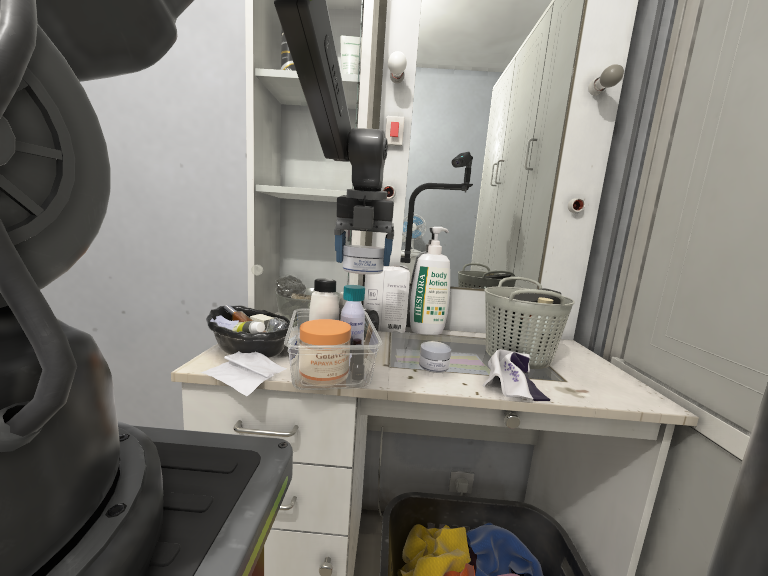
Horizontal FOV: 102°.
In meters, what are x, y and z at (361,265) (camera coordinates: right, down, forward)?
(-0.039, -0.039, 0.542)

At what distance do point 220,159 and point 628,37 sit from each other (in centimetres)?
116.2

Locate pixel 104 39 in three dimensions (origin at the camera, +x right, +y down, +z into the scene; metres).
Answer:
(-0.102, -0.090, 0.113)

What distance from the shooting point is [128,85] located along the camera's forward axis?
36.64 inches

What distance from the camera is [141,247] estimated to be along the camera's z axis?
1.019 meters

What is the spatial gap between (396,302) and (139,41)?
0.772 meters

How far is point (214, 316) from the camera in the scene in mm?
712

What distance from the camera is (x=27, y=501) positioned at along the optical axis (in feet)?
0.266

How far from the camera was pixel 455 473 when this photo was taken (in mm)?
1117

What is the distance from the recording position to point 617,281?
813 mm

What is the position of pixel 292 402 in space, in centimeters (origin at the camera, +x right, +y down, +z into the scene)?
(-17.3, 21.7, 59.0)

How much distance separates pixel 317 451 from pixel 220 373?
9.39 inches

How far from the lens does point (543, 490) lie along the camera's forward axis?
3.287 feet

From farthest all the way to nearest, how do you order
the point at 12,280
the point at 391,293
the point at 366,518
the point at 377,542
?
the point at 366,518
the point at 377,542
the point at 391,293
the point at 12,280

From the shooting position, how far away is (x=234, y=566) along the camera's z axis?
11.6cm

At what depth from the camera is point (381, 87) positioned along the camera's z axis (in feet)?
2.764

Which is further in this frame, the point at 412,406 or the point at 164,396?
the point at 164,396

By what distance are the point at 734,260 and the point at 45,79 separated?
31.95 inches

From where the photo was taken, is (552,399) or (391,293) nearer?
(552,399)

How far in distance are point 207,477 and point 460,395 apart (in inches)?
18.99

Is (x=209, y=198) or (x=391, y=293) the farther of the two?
(x=209, y=198)

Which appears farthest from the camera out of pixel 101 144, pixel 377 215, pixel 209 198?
pixel 209 198

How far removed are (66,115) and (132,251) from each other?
118.8 centimetres
